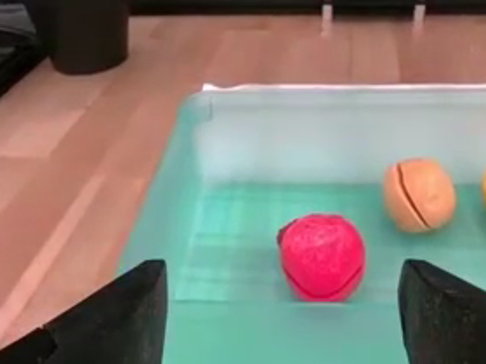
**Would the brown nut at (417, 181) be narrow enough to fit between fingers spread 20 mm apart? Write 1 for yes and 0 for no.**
0

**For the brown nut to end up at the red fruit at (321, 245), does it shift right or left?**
left

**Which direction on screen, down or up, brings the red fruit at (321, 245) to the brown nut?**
up

